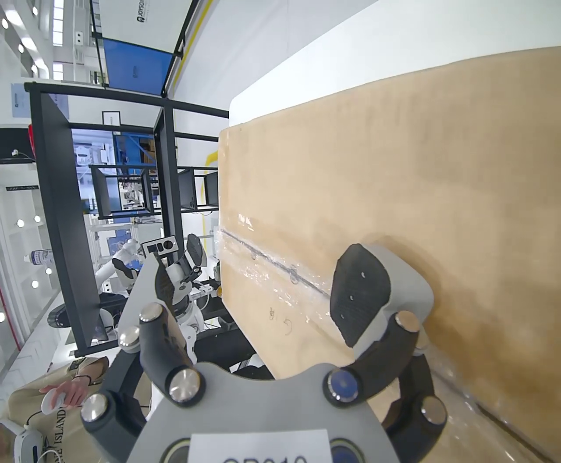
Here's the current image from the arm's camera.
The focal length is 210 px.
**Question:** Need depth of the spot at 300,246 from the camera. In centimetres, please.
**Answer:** The camera is 14.9 cm from the spot at 300,246.

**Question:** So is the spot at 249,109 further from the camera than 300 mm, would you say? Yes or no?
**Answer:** Yes

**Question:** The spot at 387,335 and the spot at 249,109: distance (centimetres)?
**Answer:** My estimate is 57.4 cm.

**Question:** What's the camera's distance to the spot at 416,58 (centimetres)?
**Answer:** It's 19.9 cm away.

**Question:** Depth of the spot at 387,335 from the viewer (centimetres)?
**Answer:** Approximately 6.6 cm.

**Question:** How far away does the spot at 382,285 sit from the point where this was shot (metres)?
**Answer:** Close to 0.075 m.

